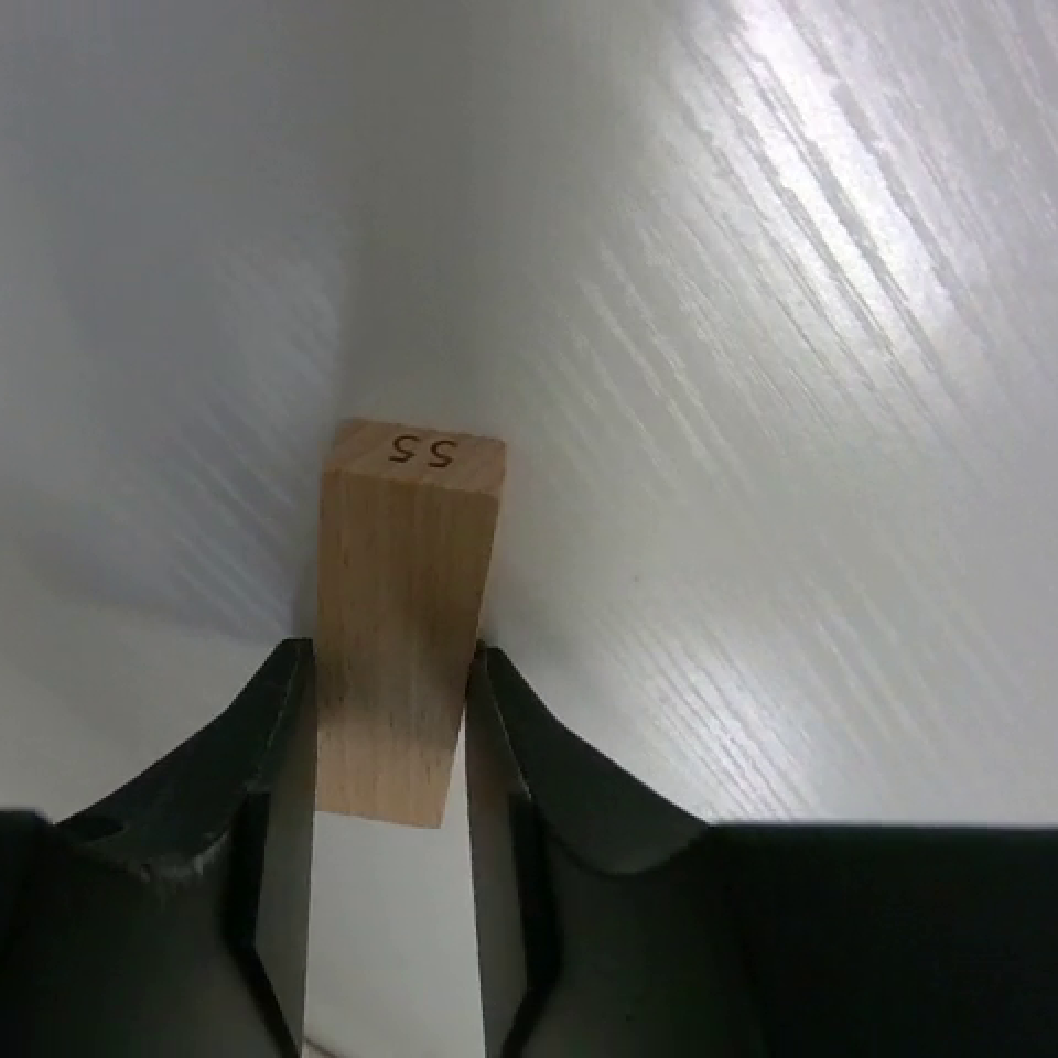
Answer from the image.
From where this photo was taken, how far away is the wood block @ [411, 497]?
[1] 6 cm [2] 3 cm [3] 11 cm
3
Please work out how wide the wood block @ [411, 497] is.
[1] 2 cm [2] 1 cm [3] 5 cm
1
